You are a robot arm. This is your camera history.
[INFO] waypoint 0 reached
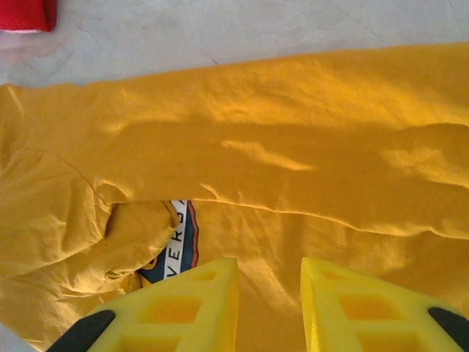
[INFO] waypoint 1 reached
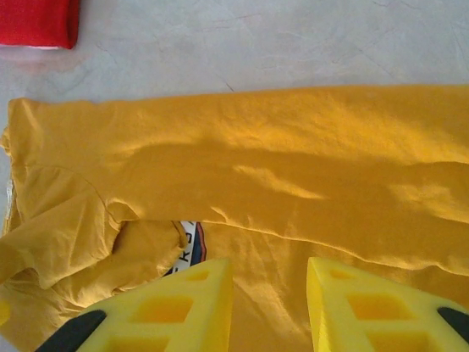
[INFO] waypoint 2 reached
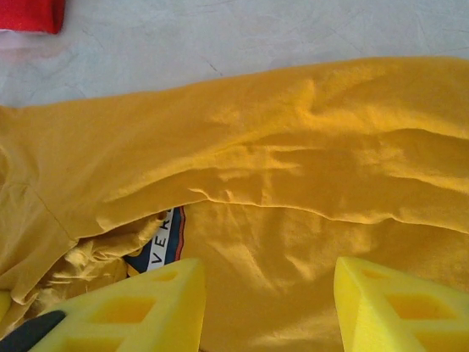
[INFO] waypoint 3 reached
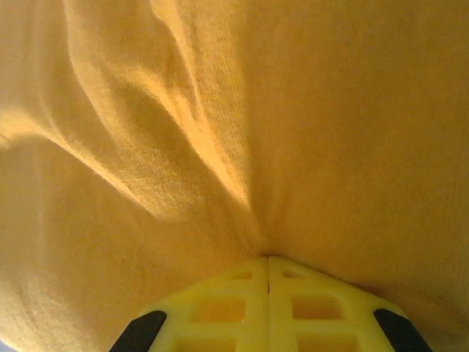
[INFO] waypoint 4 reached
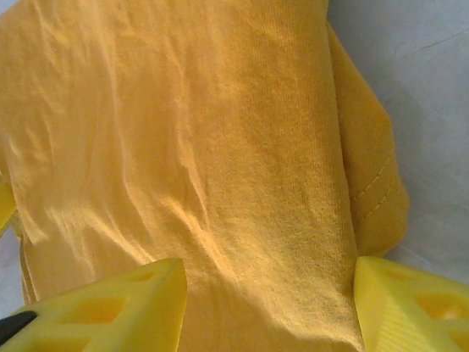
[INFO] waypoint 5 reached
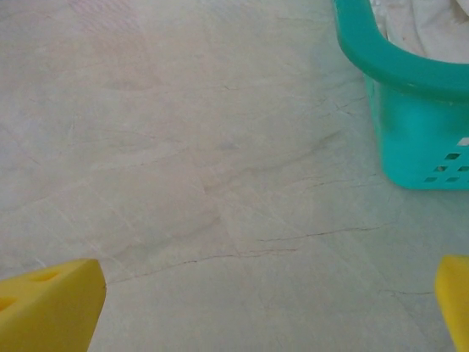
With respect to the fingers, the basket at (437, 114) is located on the right.
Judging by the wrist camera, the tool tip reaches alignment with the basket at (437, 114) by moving up.
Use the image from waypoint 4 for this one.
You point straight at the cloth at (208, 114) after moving 21 mm left and 32 mm up.
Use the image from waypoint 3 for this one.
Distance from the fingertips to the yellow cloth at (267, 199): 22 mm.
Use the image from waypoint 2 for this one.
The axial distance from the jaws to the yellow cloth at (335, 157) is 127 mm.
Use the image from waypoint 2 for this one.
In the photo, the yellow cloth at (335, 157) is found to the right of the gripper.
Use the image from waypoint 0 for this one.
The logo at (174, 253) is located 183 mm from the end effector's fingertips.
